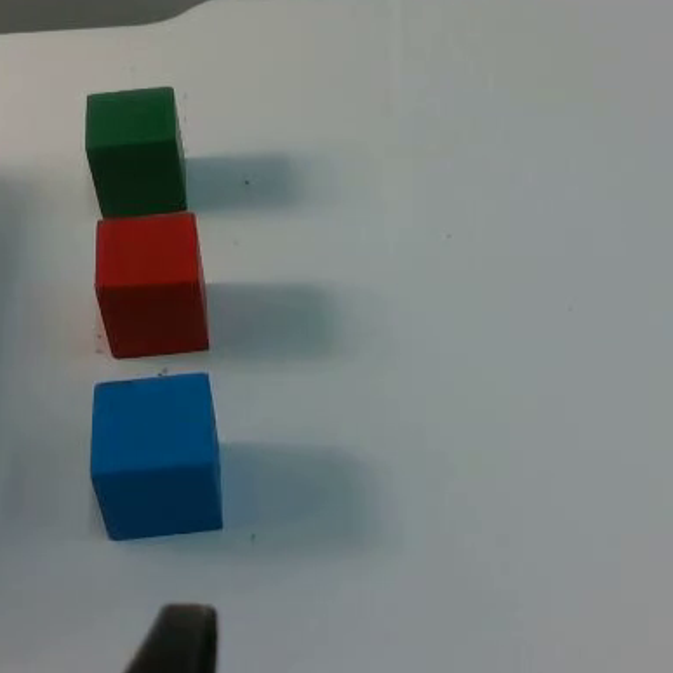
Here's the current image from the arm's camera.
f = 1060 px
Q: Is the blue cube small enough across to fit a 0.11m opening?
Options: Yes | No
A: Yes
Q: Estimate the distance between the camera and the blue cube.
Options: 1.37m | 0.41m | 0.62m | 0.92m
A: 0.41m
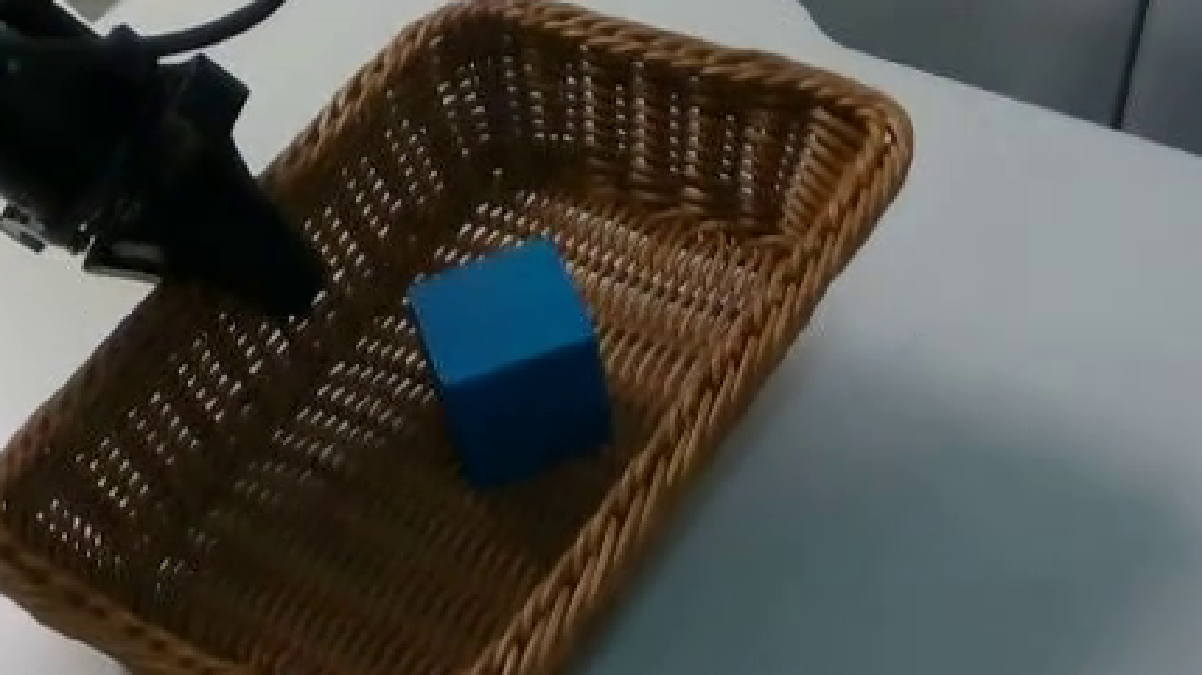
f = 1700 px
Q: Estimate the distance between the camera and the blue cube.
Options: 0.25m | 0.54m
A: 0.54m
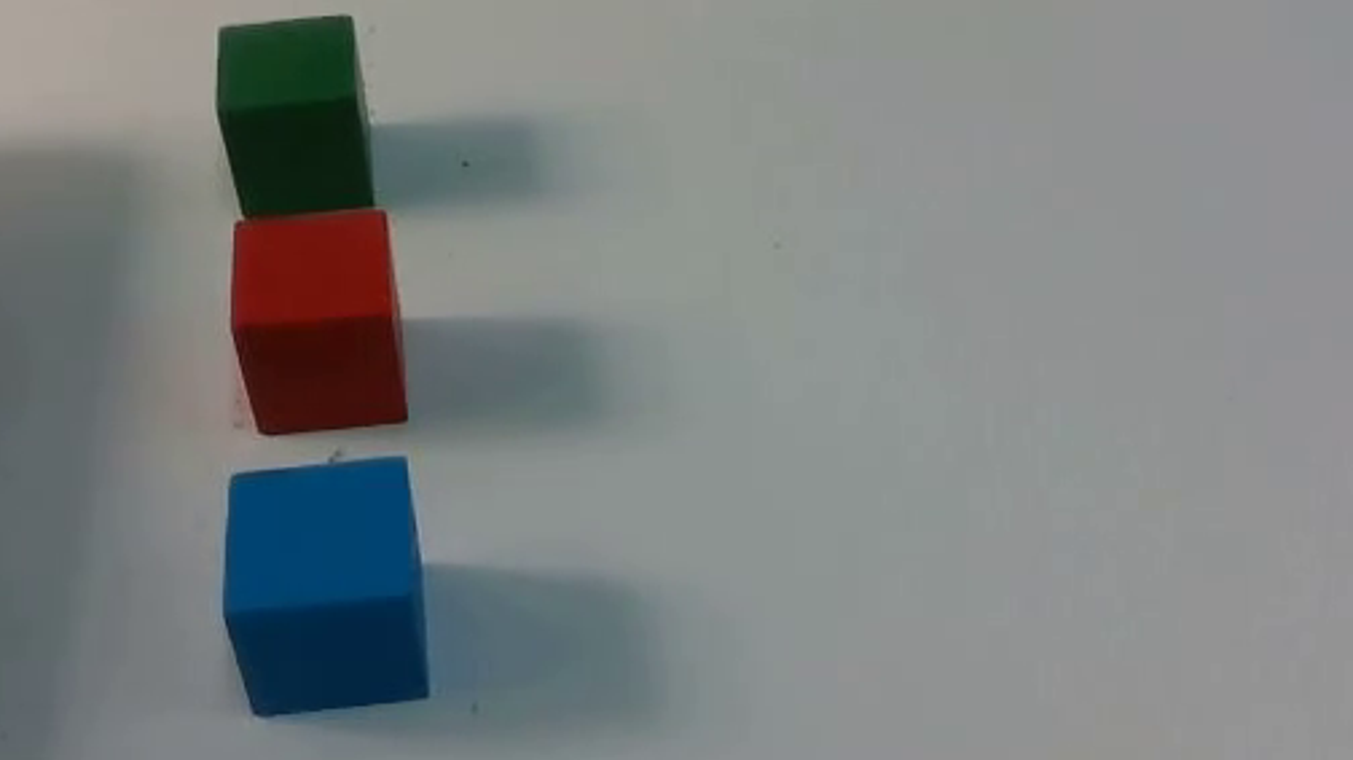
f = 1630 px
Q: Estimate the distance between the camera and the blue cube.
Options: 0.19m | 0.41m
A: 0.41m
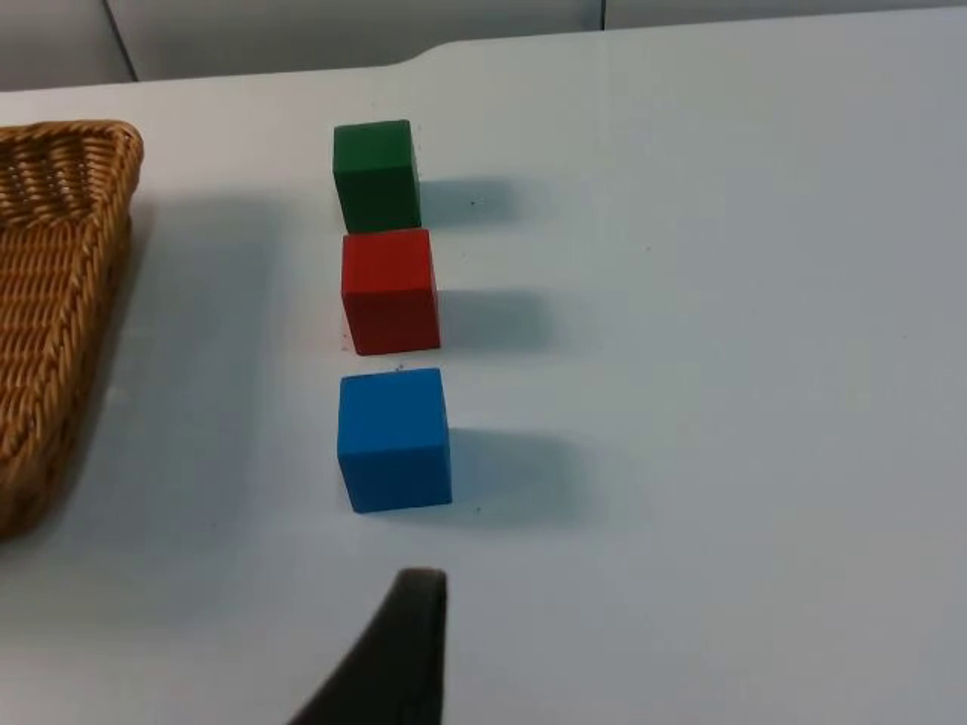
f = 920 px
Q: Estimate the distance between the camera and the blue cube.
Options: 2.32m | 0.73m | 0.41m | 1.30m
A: 0.41m
